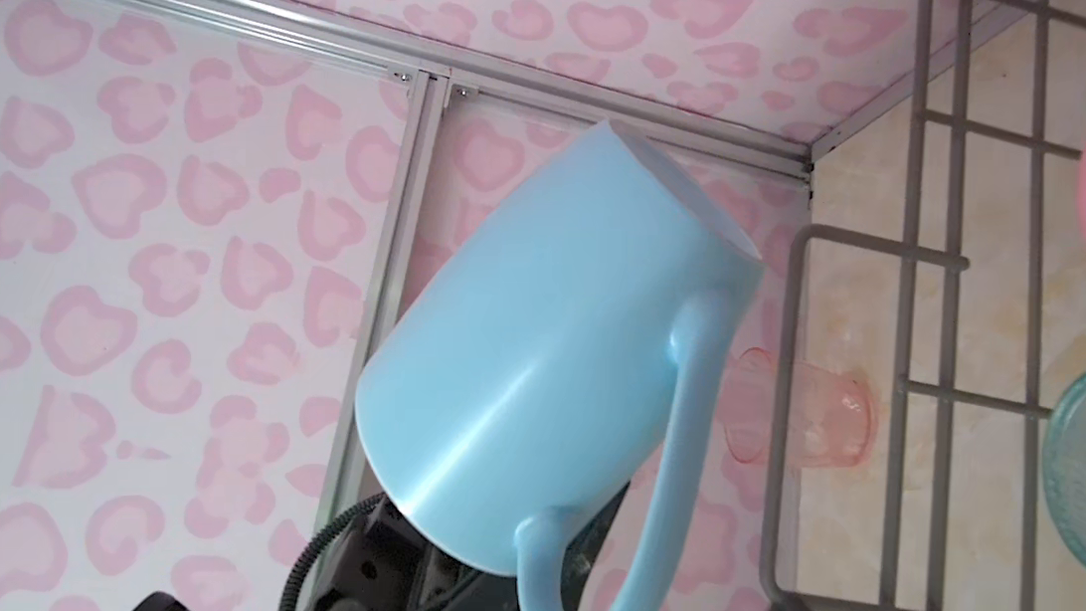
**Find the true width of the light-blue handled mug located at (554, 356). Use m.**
about 0.107 meters

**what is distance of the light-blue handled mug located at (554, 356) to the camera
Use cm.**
about 15.9 centimeters

